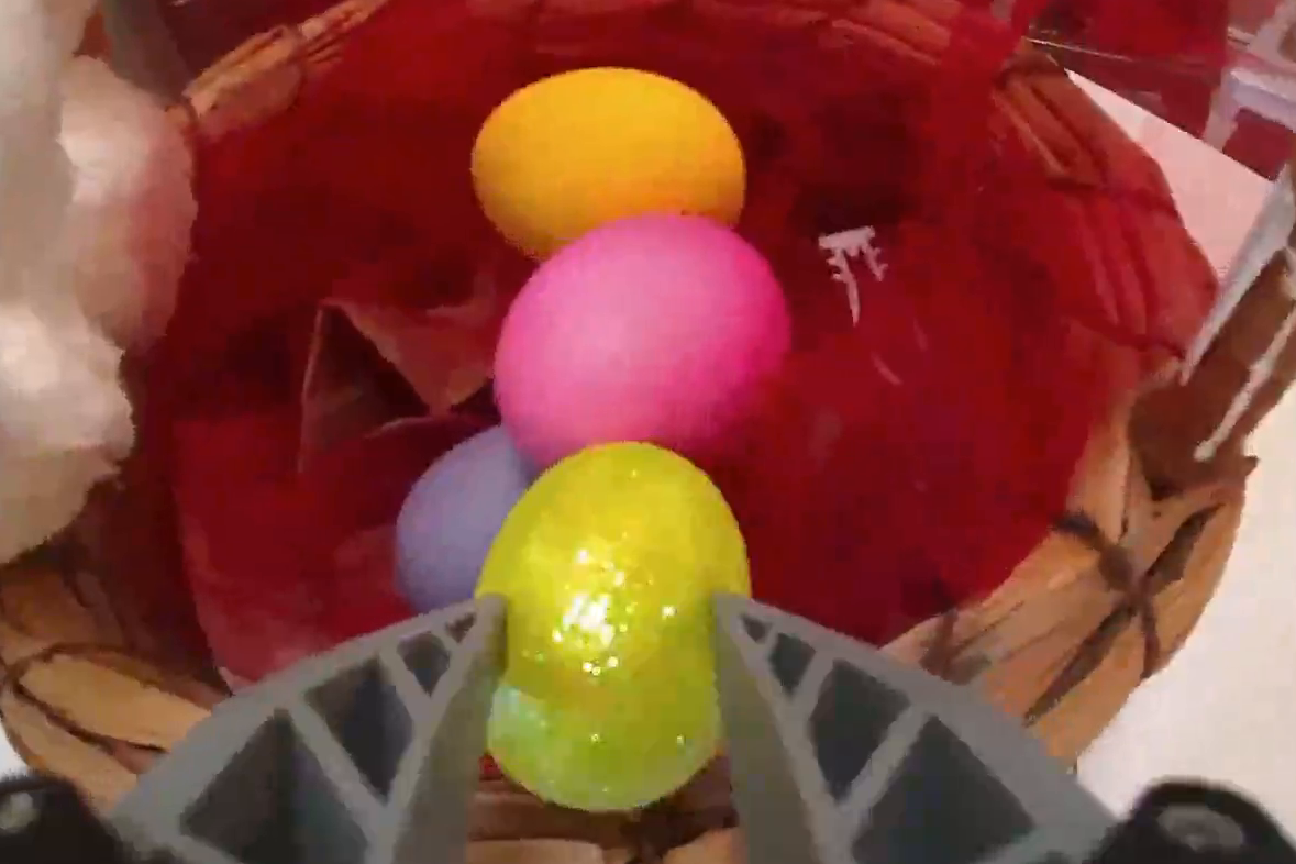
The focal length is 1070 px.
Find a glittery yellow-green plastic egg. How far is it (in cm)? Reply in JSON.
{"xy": [609, 557], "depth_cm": 12.6}
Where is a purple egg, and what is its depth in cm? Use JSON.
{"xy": [463, 497], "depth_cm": 17.8}
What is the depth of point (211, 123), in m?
0.24
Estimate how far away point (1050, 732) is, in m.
0.14
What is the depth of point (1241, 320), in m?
0.13
